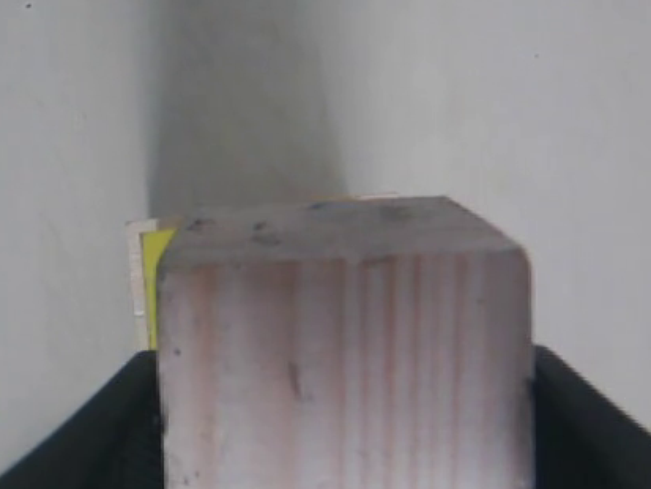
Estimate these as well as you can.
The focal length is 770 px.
Query: What distance separates the surface at (90, 229) from the surface at (106, 37)?
A) 7.5 cm
B) 15.8 cm
C) 33.2 cm
Result: A)
Query: Which one is less deep in the scene, the surface at (48, 5) or the surface at (227, 344)?
A) the surface at (227, 344)
B) the surface at (48, 5)
Result: A)
Query: what depth is the surface at (106, 37) at
A) 15.0 cm
B) 7.4 cm
C) 30.1 cm
Result: C)
Query: Estimate the distance from the camera to the surface at (90, 229).
A) 29.7 cm
B) 15.4 cm
Result: A)
Query: Find the depth of the surface at (565, 215).
A) 68.1 cm
B) 22.3 cm
C) 32.3 cm
D) 46.9 cm
Result: C)
Query: Can you tell how far the surface at (13, 74) is from the camera?
A) 15.8 cm
B) 29.5 cm
C) 55.3 cm
D) 8.4 cm
Result: B)
